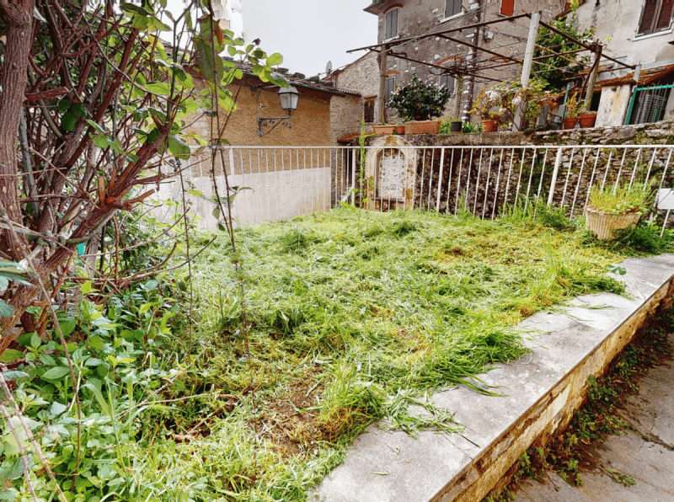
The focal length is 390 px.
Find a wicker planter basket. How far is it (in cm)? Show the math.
Position in the image: (608, 222)
Opposite edges: (585, 223), (638, 220)
Apparent size = √((638 − 585)² + (223 − 220)²) = 53 px
True size ≈ 45.1 cm
Distance = focal length × true size / apparent size = 390 × 45.1 / 53 = 331.9 cm
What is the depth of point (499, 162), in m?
4.591
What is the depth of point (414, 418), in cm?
184.9
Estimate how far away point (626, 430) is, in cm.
230.3
